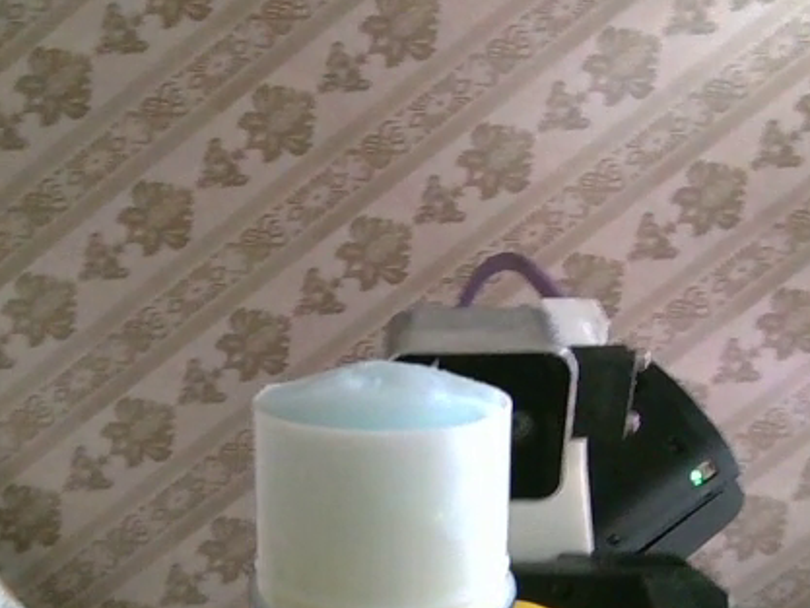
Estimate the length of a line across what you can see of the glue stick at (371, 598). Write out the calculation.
Actual size ≈ 2.3 cm
Opposite edges: (253, 598), (513, 598)
Size in the image = 513 − 253 = 260 px
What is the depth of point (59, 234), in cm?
67.2
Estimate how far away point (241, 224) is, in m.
0.674
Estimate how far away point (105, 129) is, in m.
0.660
